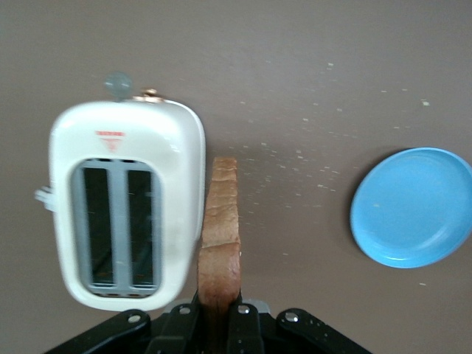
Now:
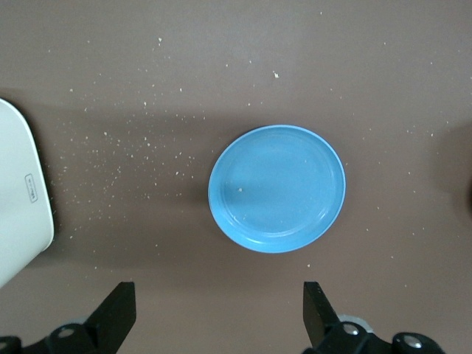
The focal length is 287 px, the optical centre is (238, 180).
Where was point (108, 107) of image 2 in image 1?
[270, 120]
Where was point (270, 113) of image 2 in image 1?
[413, 136]
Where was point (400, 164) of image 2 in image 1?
out of view
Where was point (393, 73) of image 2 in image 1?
out of view
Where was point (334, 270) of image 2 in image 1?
[447, 291]
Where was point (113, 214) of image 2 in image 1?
[252, 220]
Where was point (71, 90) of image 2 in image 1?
[241, 103]
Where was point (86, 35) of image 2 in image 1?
[266, 56]
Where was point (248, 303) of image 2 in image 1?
[359, 318]
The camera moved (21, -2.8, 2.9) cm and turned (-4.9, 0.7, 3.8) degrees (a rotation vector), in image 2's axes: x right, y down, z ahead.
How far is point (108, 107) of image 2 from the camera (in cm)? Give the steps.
In image 1: (270, 120)
Lens distortion: small
Without the rotation = (270, 120) rotated by (4.9, -0.7, -3.8) degrees = (262, 92)
Parallax in x = 262 - 108 = 154 px
Pixels from centre = 262 - 238 = 24 px
Depth = (focal length × move right - pixels from centre × move ahead) / parallax = (287 × 21 - 24 × 2.9) / 154 = (6027 - 69.6) / 154 = 5957.4 / 154 = 38.7 cm
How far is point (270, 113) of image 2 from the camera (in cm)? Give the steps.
In image 1: (413, 136)
Lens distortion: small
Without the rotation = (413, 136) rotated by (4.9, -0.7, -3.8) degrees = (407, 99)
Parallax in x = 407 - 270 = 137 px
Pixels from centre = 407 - 238 = 169 px
Depth = (focal length × move right - pixels from centre × move ahead) / parallax = (287 × 21 - 169 × 2.9) / 137 = (6027 - 490.1) / 137 = 5536.9 / 137 = 40.4 cm
